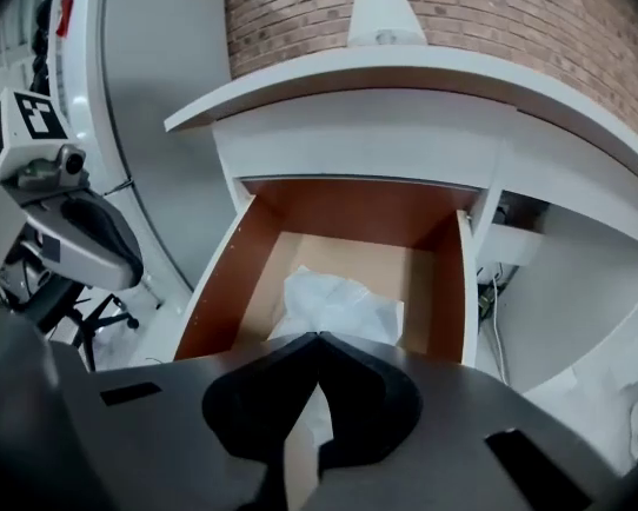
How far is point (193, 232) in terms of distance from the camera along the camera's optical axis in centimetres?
53.2

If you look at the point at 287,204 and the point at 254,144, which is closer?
the point at 254,144

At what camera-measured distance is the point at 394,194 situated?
178mm

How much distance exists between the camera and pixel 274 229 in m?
0.32

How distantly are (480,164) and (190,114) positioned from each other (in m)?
0.26

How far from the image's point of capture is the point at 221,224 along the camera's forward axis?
0.65 m

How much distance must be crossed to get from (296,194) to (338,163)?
0.278 ft

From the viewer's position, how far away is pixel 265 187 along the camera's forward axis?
0.758ft

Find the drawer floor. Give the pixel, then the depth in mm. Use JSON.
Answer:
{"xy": [418, 271], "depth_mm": 239}

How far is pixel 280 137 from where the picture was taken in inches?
6.23

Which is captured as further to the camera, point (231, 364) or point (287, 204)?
point (287, 204)

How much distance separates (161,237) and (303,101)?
0.55 meters

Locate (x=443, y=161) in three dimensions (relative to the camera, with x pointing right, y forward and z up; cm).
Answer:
(10.6, 12.1, 7.9)

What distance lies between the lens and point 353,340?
0.318 ft

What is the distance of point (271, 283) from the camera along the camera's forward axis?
0.29 m

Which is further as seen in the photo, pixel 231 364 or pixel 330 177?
pixel 330 177

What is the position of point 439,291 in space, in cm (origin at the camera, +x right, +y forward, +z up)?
(14.9, 19.4, -4.7)

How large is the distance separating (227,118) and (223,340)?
29.5 cm

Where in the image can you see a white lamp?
(383, 14)
